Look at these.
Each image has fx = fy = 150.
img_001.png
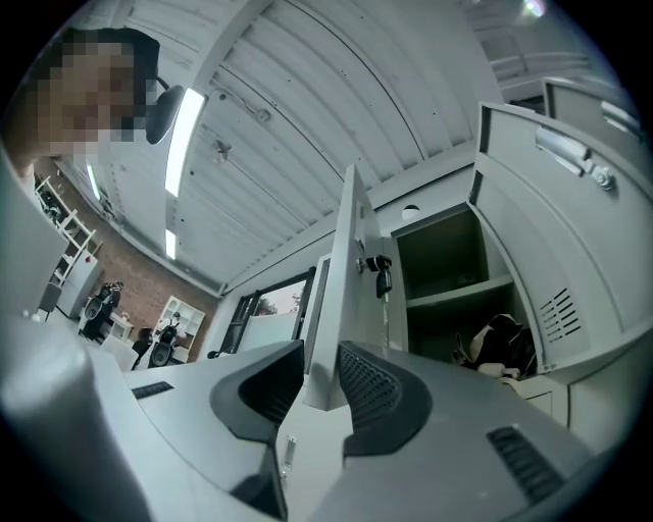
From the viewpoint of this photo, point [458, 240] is 1.3 ft away.
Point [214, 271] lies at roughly 11.9 ft from the camera.
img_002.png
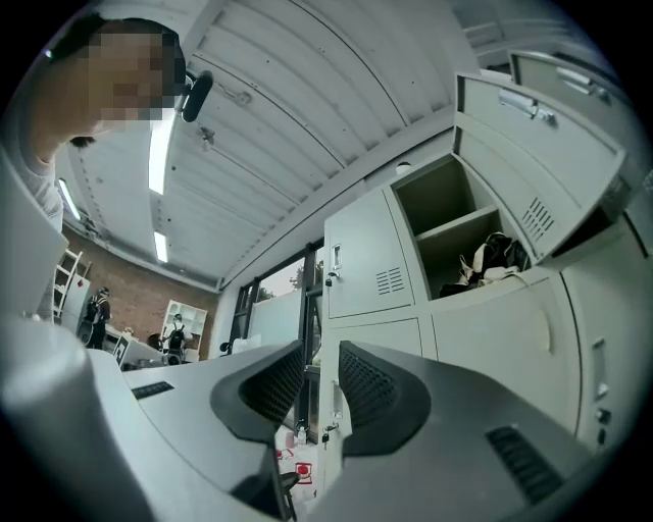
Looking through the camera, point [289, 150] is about 4.2 ft away.
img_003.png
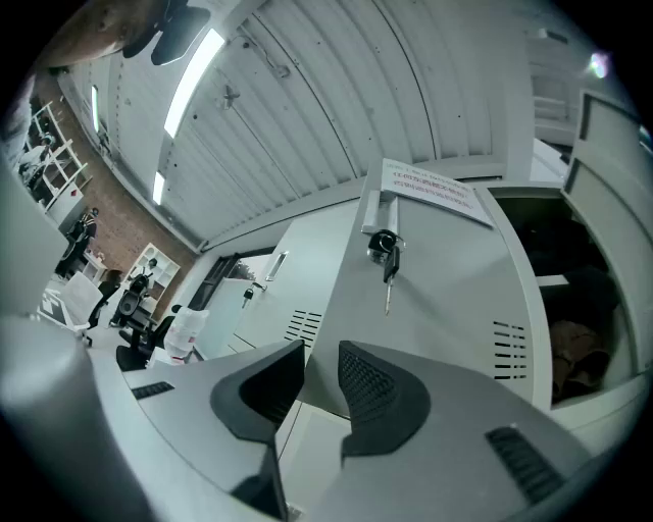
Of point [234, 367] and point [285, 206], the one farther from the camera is point [285, 206].
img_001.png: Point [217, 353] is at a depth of 5.8 ft.
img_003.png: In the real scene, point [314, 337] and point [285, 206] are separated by 6.5 ft, point to point.
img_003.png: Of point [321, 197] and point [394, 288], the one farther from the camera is point [321, 197].
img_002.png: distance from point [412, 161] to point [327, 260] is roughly 4.0 ft
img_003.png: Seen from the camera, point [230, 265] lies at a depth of 9.5 ft.
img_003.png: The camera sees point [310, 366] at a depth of 0.3 ft.
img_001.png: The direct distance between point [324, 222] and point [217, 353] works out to 7.6 ft.
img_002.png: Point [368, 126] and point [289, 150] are 2.6 ft apart.
